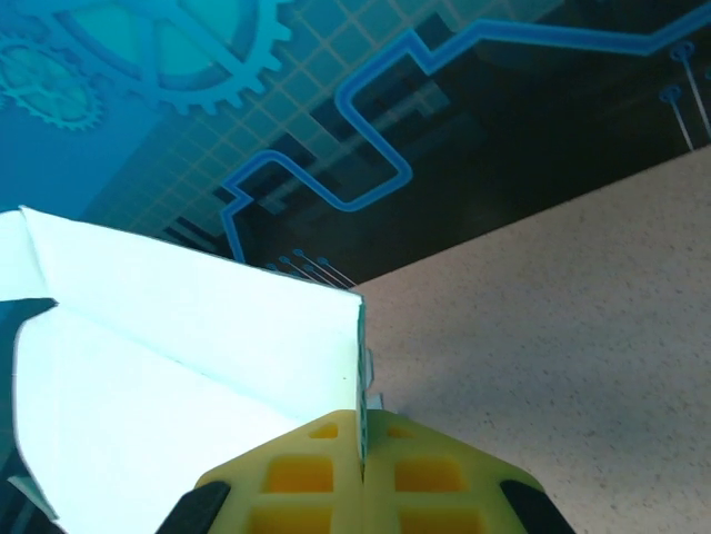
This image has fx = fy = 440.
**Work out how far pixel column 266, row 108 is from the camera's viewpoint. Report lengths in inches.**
19.6 in

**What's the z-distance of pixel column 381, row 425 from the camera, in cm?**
8.2 cm

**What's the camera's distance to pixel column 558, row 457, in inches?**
16.1 in

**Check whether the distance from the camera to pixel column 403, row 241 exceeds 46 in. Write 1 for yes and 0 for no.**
0

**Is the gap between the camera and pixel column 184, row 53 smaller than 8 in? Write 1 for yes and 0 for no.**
0

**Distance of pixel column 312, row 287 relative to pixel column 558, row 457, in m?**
0.409 m

